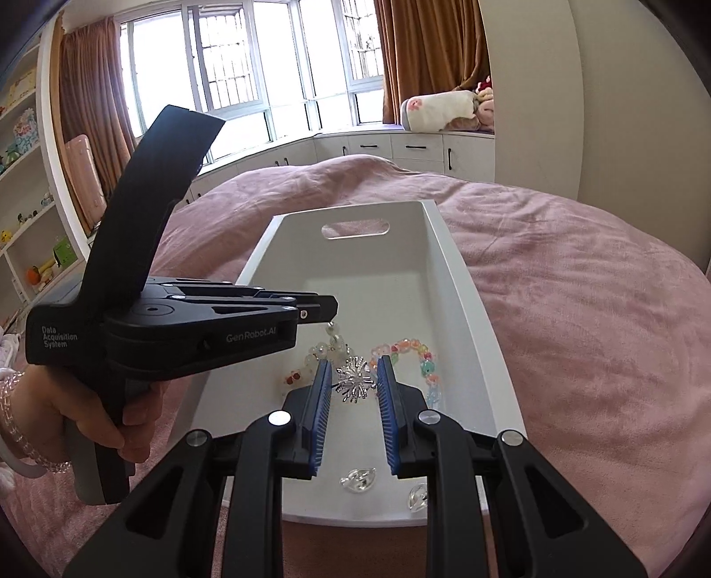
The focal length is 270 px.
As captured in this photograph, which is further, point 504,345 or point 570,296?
point 570,296

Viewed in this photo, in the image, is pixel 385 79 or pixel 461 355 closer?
pixel 461 355

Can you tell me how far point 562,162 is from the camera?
28.99 inches

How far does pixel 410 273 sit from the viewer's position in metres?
0.34

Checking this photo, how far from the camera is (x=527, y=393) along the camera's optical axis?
18.5cm

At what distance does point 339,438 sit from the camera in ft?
0.66

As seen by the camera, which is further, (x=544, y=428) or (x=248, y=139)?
(x=248, y=139)

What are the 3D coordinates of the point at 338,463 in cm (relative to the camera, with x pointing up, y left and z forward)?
(-13.0, 1.3, 18.2)

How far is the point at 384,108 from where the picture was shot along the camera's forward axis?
5.974 feet

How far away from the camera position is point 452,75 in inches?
53.22

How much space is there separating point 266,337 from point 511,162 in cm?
118.1

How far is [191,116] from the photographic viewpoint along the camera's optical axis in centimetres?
7.3

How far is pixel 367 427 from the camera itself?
0.670ft

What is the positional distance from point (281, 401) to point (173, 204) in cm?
19.9

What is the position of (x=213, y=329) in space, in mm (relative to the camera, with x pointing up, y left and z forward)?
(-11, 47, 81)

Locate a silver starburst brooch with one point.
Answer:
(353, 381)

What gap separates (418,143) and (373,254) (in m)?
1.43

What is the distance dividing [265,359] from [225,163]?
1.70 m
